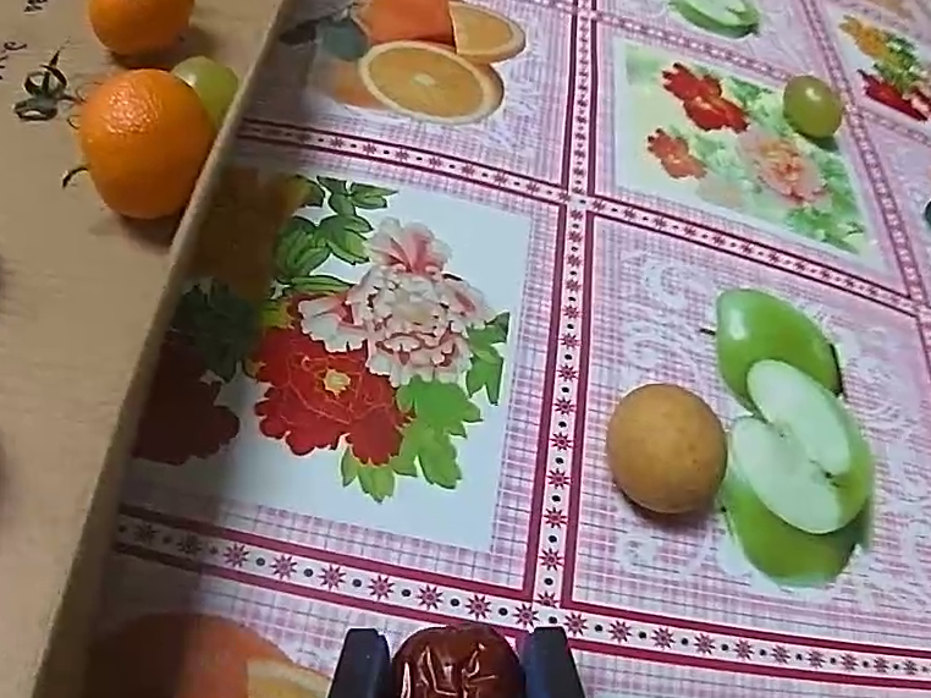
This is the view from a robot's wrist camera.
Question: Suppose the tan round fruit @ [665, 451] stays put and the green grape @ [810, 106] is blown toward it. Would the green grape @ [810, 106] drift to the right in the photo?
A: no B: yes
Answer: A

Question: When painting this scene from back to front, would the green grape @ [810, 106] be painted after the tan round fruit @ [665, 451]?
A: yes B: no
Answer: B

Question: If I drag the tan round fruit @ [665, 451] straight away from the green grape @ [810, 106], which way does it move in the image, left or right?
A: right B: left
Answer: B

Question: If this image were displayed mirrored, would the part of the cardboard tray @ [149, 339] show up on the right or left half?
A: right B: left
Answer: A

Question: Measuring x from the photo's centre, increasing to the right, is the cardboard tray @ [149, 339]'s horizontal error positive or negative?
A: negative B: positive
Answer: A

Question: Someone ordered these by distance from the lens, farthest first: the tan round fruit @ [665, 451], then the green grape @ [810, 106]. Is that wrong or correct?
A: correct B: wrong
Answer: B

